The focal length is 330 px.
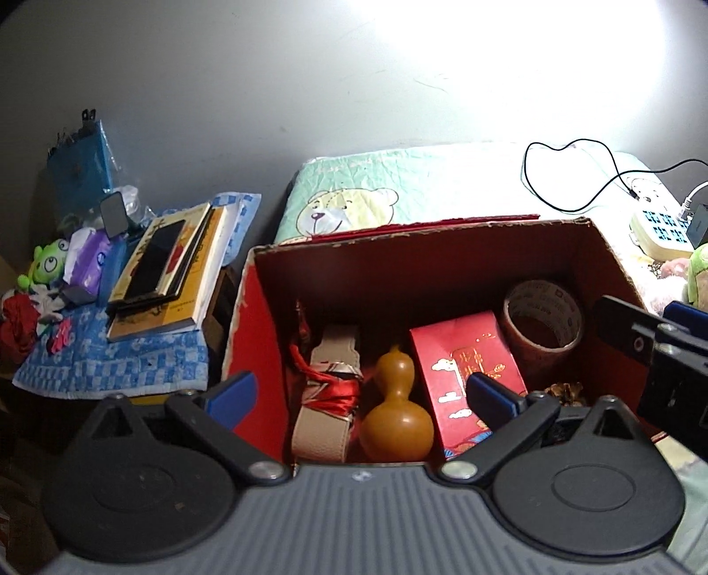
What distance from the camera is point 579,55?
1.277 ft

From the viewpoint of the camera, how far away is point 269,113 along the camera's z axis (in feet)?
1.688

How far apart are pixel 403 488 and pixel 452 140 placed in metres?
0.621

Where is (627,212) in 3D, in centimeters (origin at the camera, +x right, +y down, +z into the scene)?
(43.5, -13.4, 40.5)

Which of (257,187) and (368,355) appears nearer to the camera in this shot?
(368,355)

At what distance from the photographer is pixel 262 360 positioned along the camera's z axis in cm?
23.7

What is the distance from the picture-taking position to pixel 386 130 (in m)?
0.548

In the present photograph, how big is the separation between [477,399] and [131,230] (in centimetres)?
68.3

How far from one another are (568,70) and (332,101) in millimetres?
449

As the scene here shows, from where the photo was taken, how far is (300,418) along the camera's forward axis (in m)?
0.246

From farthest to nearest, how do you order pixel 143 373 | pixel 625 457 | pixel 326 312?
pixel 143 373 → pixel 326 312 → pixel 625 457

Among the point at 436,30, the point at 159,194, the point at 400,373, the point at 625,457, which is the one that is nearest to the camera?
the point at 625,457

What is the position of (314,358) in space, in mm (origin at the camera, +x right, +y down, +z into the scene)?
(-43, 56, 276)

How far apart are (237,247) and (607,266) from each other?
48.6 centimetres

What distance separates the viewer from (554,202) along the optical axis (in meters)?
0.434

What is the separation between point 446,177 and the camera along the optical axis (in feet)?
1.633

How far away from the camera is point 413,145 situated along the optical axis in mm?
572

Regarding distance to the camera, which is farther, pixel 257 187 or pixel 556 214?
pixel 257 187

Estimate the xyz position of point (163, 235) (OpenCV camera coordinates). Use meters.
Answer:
(-0.328, -0.095, 0.462)

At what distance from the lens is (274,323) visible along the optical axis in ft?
0.899

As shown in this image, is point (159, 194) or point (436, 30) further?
point (159, 194)

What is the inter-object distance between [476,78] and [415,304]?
17.54 inches

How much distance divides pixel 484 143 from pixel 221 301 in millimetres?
544
